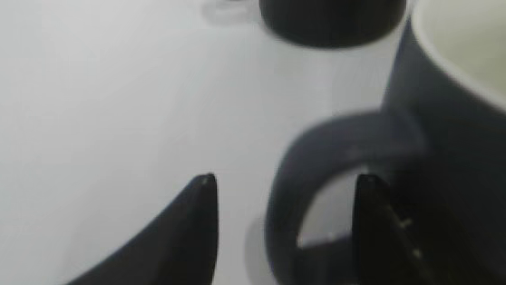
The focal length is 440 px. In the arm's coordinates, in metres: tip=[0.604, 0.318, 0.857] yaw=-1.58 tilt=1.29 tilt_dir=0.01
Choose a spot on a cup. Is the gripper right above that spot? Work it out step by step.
Cup: pixel (491, 138)
Spot straight below the gripper: (283, 218)
Error right in the image ≈ 0.039 m
Error up in the image ≈ -0.013 m (as if seen from straight overhead; perspective puts the point's pixel above the landing spot)
Image right, in the arm's axes = (cos(yaw), sin(yaw)) = (cos(-1.58), sin(-1.58)) = (-0.009, -1.000)
Image up, in the arm's axes = (-sin(yaw), cos(yaw)) = (1.000, -0.009)
Move = error right × image right + error up × image up = 0.039 × (-0.009, -1.000) + (-0.013) × (1.000, -0.009) = (-0.013, -0.039) m
Target = tip + move = (0.604, 0.318) + (-0.013, -0.039) = (0.591, 0.279) m
Distance to move = √((-0.013)² + (-0.039)²) = 0.041 m
Lined up (within 0.02 m)? 0.041 ≥ 0.02, so no
